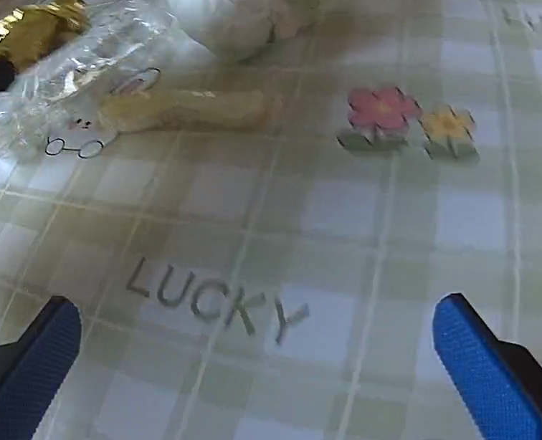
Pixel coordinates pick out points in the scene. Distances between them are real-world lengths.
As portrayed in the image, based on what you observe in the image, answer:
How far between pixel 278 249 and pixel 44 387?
0.455 feet

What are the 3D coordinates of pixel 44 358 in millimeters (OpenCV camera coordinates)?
(-51, 33, 89)

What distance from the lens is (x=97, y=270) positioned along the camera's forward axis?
0.228m

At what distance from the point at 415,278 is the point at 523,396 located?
0.123 meters

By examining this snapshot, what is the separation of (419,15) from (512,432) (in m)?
0.297

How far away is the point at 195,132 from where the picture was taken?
0.268m

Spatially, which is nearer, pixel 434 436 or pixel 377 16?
pixel 434 436

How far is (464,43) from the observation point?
0.262 metres

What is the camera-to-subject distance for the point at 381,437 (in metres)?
0.157

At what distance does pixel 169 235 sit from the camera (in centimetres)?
23.1

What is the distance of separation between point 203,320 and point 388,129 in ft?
0.464

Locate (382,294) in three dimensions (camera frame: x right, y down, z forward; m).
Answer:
(0.049, 0.034, 0.189)

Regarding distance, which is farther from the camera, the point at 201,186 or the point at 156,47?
the point at 156,47

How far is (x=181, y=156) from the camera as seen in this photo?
0.259 meters

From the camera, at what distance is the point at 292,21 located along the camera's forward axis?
29.3 centimetres

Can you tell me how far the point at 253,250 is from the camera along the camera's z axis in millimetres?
216

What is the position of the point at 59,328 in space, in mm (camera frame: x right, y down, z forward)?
(-51, 28, 98)

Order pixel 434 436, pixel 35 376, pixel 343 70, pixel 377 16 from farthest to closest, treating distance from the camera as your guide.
pixel 377 16
pixel 343 70
pixel 434 436
pixel 35 376

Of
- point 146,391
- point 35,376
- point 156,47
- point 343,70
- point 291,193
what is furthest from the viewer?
point 156,47

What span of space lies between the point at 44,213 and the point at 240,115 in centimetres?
14.2

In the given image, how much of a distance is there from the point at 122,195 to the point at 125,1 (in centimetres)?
26.6

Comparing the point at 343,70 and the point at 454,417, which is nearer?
the point at 454,417

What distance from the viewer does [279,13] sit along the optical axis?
11.13 inches
